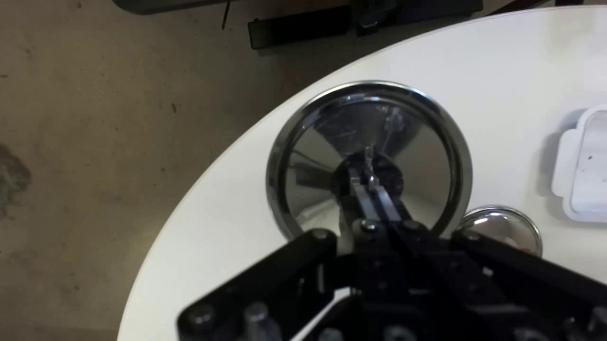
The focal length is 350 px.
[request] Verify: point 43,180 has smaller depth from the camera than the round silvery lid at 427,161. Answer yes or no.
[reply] No.
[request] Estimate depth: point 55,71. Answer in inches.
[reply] ~44.7 inches.
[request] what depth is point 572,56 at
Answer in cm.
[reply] ~29.2 centimetres.
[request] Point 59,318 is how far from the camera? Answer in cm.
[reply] ~131.7 centimetres.
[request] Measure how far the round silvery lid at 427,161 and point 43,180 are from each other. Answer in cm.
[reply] ~142.2 centimetres.
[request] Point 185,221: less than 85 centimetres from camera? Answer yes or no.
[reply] Yes.
